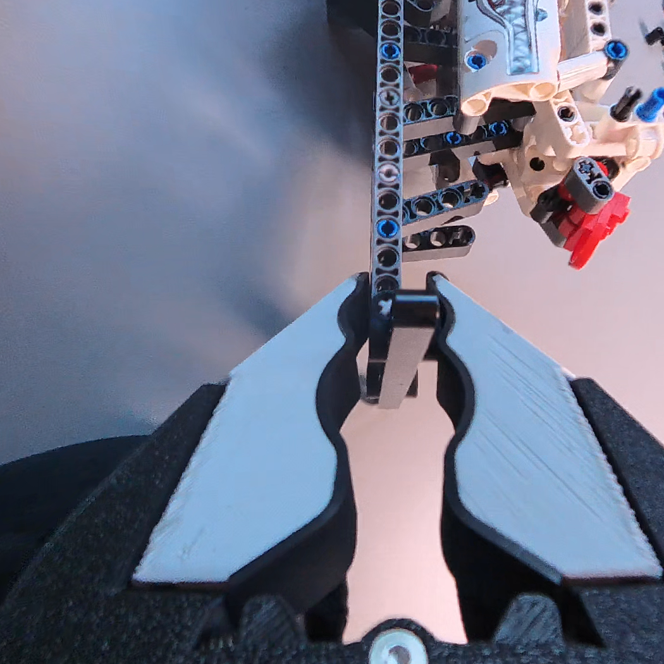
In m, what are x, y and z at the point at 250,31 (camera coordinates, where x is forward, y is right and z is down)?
(0.196, -0.028, -0.112)

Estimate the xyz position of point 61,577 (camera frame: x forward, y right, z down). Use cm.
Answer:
(6.9, -3.2, 3.0)

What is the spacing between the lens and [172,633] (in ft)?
0.200

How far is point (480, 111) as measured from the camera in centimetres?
13.6

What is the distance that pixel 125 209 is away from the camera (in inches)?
6.69

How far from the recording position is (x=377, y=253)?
12.9cm

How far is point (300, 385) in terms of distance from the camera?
0.315 ft

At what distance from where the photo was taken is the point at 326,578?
0.074 metres

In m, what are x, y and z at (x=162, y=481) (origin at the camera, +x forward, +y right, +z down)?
(0.080, -0.024, 0.022)

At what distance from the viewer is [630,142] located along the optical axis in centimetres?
13.7

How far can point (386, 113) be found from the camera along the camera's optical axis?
0.142m

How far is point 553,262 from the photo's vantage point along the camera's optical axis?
0.753ft
